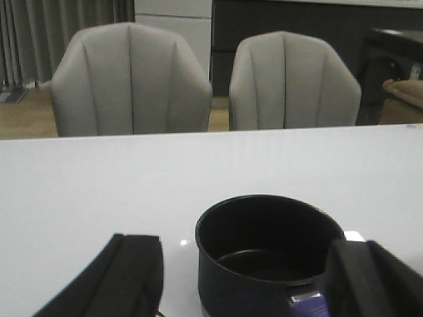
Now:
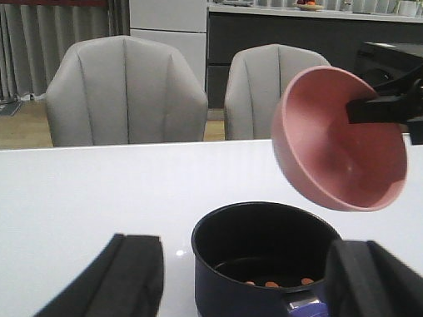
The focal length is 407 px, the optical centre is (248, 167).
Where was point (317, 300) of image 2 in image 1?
[318, 294]
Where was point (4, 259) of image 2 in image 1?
[11, 250]
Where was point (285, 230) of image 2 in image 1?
[287, 224]
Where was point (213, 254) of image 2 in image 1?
[216, 246]
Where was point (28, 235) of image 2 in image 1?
[34, 226]
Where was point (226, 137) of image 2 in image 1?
[231, 127]
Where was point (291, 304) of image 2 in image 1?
[293, 297]
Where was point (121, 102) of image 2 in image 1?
[125, 91]
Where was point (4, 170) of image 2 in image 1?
[10, 161]
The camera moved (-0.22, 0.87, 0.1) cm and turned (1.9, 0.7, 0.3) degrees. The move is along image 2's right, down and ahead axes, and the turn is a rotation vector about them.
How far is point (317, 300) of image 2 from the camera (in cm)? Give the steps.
In image 1: (318, 294)
Lens distortion: small
Without the rotation = (318, 294) rotated by (-1.9, -0.7, -0.3) degrees = (314, 308)
Shift in y = 308 - 300 = 8 px, too small to triangulate
Estimated depth ~ 38.2 cm
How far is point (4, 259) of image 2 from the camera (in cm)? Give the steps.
In image 1: (11, 250)
Lens distortion: small
Without the rotation = (11, 250) rotated by (-1.9, -0.7, -0.3) degrees = (3, 266)
Shift in y = 266 - 259 = 7 px, too small to triangulate
Estimated depth ~ 52.3 cm
